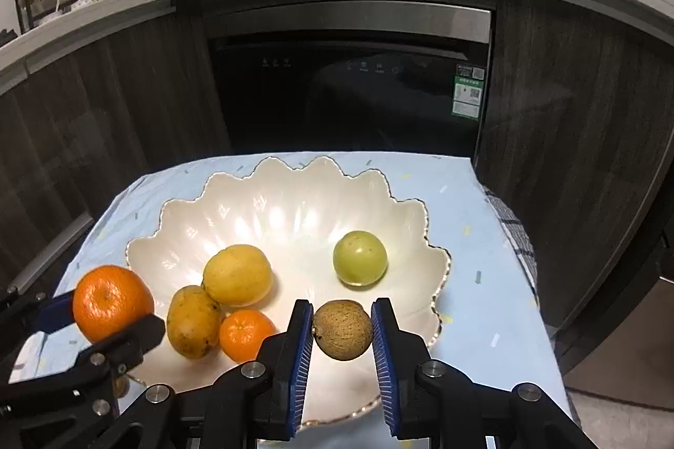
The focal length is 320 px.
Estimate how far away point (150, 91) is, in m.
0.56
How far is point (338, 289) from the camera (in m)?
0.29
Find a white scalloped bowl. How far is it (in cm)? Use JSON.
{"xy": [294, 214], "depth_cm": 34.1}
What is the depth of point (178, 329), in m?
0.22
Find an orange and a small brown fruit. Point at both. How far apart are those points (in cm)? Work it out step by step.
Orange: at (109, 298), depth ≈ 12.4 cm
Small brown fruit: at (340, 322), depth ≈ 11.0 cm
Difference across the image ≈ 11.3 cm
Depth difference = 12.4 - 11.0 = 1.4 cm
Total distance = √(difference across the image² + depth difference²) = √(11.3² + 1.4²) = 11.4 cm
